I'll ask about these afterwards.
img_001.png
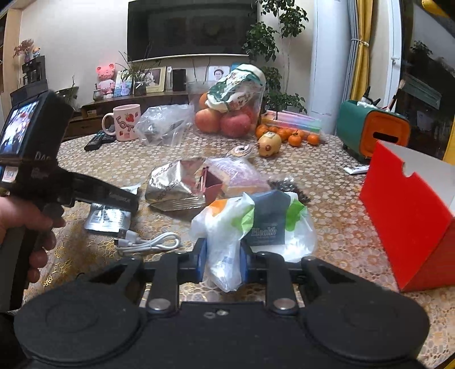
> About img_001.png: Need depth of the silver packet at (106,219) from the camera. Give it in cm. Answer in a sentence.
Looking through the camera, the silver packet at (106,219) is about 23.8 cm away.
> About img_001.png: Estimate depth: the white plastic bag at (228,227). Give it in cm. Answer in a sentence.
The distance between the camera and the white plastic bag at (228,227) comes out to 13.4 cm.
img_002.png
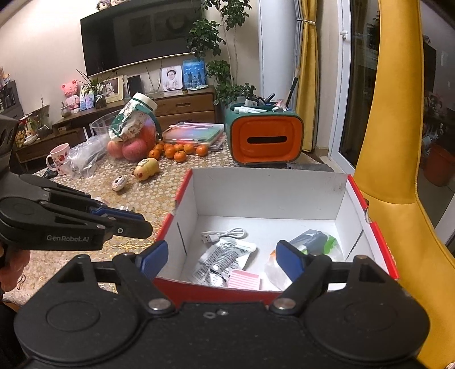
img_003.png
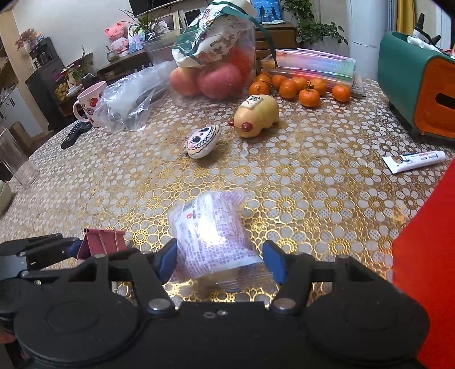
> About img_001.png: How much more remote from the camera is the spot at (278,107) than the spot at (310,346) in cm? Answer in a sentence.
The additional distance from the camera to the spot at (278,107), beyond the spot at (310,346), is 148.7 cm.
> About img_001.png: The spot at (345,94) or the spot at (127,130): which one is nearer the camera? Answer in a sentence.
Looking at the spot at (345,94) and the spot at (127,130), what sits nearer the lens is the spot at (127,130).
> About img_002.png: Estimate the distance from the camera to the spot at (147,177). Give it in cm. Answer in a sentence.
The camera sees the spot at (147,177) at a depth of 52.9 cm.
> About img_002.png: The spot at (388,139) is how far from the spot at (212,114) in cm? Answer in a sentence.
The distance from the spot at (212,114) to the spot at (388,139) is 144.8 cm.
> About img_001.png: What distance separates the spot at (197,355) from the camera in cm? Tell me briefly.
The depth at the spot at (197,355) is 3.8 cm.
